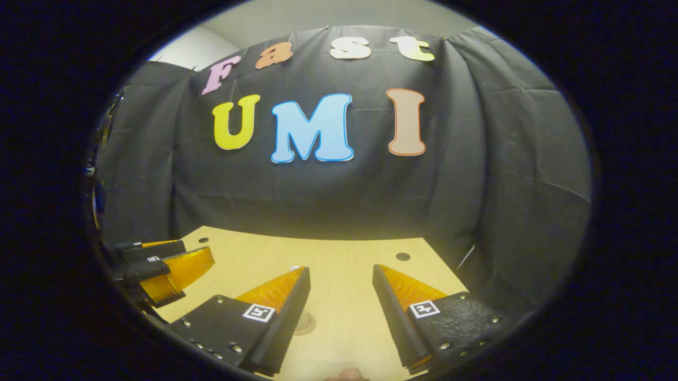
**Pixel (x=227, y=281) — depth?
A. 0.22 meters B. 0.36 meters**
B.

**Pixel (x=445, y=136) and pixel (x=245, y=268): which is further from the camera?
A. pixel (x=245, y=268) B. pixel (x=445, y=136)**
B.

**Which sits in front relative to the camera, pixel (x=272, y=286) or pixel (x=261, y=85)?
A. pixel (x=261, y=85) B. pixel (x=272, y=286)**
B.

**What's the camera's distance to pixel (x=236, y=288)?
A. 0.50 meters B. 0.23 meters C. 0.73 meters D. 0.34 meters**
D.

